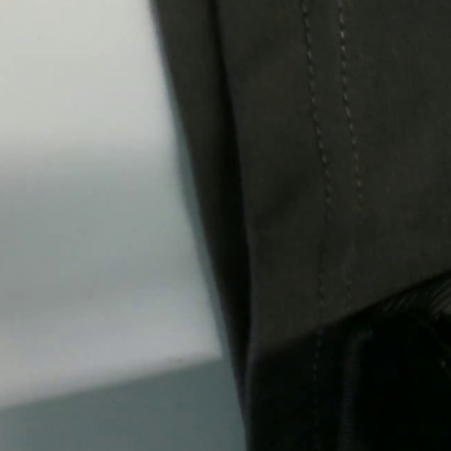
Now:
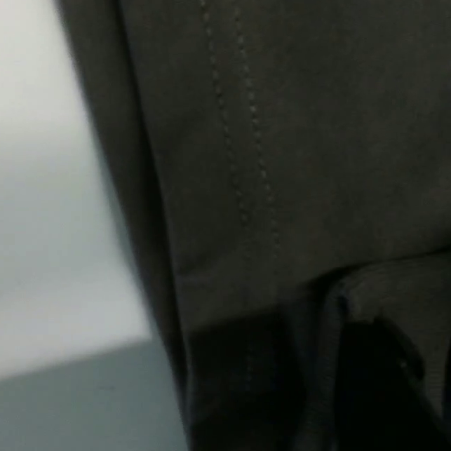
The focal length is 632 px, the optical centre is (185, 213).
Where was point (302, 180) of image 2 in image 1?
[391, 127]
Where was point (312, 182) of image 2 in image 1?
[402, 130]
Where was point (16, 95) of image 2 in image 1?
[75, 11]
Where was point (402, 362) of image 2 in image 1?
on the gripper
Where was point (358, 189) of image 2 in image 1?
out of view
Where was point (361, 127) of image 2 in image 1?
out of view
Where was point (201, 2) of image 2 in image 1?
out of view
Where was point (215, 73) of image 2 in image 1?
out of view
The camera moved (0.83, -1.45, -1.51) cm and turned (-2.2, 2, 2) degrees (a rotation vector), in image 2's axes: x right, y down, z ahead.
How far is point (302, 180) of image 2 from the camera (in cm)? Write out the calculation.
In image 1: (391, 127)
Lens distortion: small
Without the rotation = (391, 127) rotated by (2.2, -2, -2) degrees = (365, 96)
Disparity in y = 96 - 180 = -84 px
Pixels from centre = 96 - 213 = -117 px
Depth = (focal length · move down - pixels from centre · move ahead) / disparity = (632 · (-1.45) - (-117) · (-1.51)) / (-84) = (-916.4 - 176.67) / (-84) = -1093.07 / (-84) = 13.0 cm
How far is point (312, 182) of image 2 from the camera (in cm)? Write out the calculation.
In image 1: (402, 130)
Lens distortion: small
Without the rotation = (402, 130) rotated by (2.2, -2, -2) degrees = (375, 99)
Disparity in y = 99 - 182 = -83 px
Pixels from centre = 99 - 213 = -114 px
Depth = (focal length · move down - pixels from centre · move ahead) / disparity = (632 · (-1.45) - (-114) · (-1.51)) / (-83) = (-916.4 - 172.14) / (-83) = -1088.54 / (-83) = 13.1 cm
